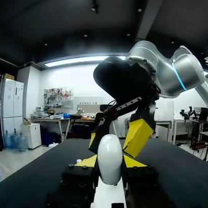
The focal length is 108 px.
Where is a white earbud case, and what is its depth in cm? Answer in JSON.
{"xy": [109, 158], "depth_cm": 9.0}
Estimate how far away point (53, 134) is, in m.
2.589
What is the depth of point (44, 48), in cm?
265.9
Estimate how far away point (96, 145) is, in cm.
19.0
